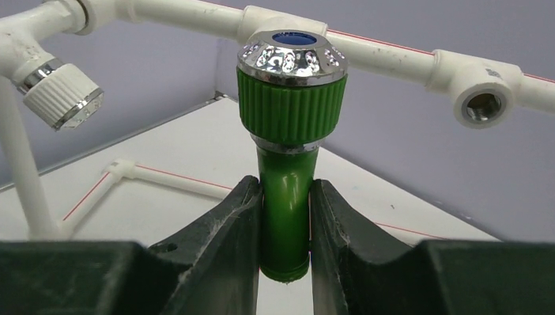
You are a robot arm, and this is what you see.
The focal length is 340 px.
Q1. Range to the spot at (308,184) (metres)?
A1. 0.129

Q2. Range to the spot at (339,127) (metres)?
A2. 0.802

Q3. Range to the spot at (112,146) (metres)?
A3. 0.716

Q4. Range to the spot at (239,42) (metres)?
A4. 0.259

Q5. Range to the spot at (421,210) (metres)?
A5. 0.697

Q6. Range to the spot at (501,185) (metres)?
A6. 0.635

